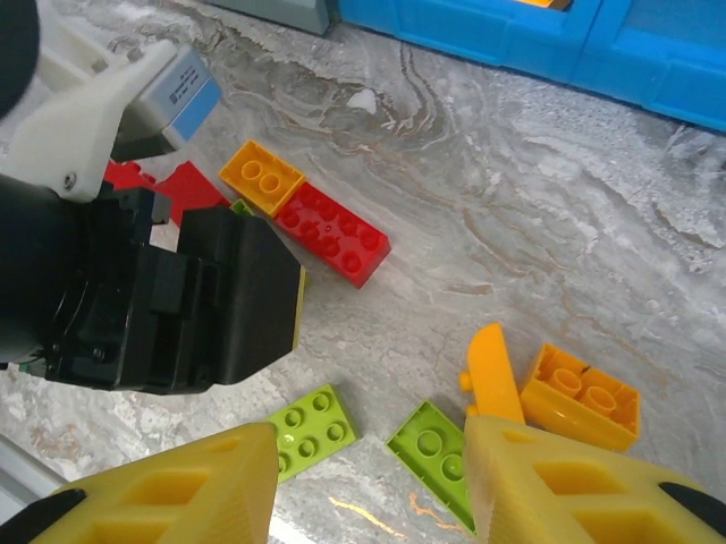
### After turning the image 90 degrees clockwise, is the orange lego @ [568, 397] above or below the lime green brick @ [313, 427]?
below

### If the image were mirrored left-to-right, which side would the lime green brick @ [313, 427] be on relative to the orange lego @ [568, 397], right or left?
right

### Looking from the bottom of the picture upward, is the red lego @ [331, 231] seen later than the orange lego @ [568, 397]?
yes

